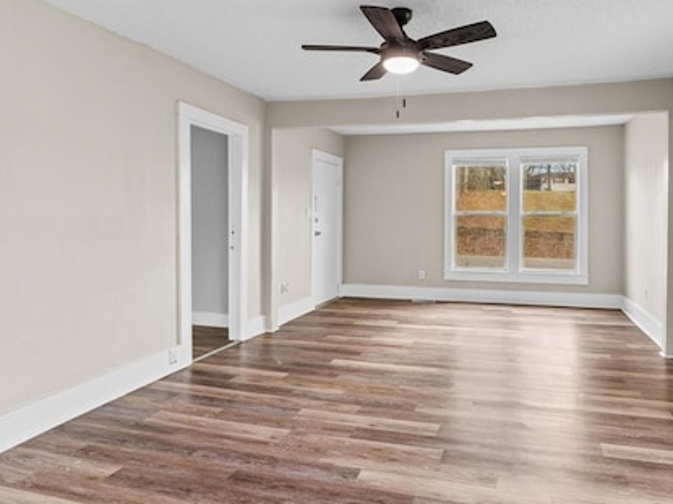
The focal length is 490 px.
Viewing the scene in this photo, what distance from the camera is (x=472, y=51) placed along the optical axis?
3434 mm

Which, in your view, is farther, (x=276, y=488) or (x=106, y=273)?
(x=106, y=273)

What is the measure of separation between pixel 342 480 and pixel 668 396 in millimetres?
2359

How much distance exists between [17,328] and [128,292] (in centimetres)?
80

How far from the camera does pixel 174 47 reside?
3.72 meters

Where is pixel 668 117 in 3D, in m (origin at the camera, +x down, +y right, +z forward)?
(-1.16, 2.87, 3.86)

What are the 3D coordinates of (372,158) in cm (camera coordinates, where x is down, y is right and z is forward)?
(-139, 55, 721)

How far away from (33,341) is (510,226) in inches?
216

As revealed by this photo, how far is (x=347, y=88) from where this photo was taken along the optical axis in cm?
464

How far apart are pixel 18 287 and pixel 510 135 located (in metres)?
5.62

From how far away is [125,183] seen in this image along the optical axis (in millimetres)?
3599

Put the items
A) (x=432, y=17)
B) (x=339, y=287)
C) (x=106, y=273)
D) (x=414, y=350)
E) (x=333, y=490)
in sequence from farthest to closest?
(x=339, y=287) → (x=414, y=350) → (x=106, y=273) → (x=432, y=17) → (x=333, y=490)

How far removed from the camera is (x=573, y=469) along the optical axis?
233cm

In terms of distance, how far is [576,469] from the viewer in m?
2.33

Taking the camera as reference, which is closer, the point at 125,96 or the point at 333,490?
the point at 333,490

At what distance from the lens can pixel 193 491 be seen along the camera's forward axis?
2.38 meters

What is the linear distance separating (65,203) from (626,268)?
235 inches

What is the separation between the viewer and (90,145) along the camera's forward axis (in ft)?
10.9

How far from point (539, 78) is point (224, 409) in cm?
357

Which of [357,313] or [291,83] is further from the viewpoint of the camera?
[357,313]

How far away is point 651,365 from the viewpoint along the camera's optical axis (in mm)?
3821

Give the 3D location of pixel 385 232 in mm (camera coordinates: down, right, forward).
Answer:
(-296, 744, 7236)

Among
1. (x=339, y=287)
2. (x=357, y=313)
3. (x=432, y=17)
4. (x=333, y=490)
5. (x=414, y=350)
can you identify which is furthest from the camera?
(x=339, y=287)
